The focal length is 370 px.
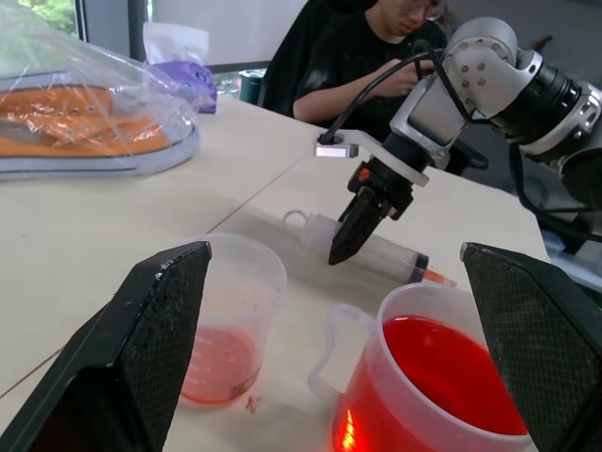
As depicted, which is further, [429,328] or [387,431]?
[429,328]

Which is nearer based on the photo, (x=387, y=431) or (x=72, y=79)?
(x=387, y=431)

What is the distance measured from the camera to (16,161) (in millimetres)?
374

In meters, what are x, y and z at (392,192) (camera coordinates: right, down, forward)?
(0.082, -0.033, 0.329)

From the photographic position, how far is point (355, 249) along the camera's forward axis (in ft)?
1.135

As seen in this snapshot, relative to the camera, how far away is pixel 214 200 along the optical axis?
1.430 ft

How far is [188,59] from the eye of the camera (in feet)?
2.088

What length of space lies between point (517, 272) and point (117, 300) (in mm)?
79

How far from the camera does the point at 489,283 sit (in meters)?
0.087

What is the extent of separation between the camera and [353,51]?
99.2 centimetres

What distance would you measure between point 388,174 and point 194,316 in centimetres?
26.7

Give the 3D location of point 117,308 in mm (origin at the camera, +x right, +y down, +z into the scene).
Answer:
(-32, 14, 64)

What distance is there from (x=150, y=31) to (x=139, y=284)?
669 mm

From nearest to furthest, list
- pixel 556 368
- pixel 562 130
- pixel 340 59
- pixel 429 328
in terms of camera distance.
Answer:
pixel 556 368 → pixel 429 328 → pixel 562 130 → pixel 340 59

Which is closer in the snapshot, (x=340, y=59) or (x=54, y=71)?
(x=54, y=71)

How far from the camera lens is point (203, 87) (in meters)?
0.629

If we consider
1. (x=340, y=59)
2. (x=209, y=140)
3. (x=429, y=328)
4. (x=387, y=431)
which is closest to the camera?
(x=387, y=431)

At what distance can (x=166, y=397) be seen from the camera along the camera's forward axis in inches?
2.78

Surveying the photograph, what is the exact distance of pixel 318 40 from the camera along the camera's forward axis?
1.018 m

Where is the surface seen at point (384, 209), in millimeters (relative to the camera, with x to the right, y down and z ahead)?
(76, -18, 334)

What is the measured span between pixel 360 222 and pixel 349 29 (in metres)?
0.854

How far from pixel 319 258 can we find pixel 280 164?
8.68 inches

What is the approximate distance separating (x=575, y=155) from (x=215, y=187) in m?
0.366
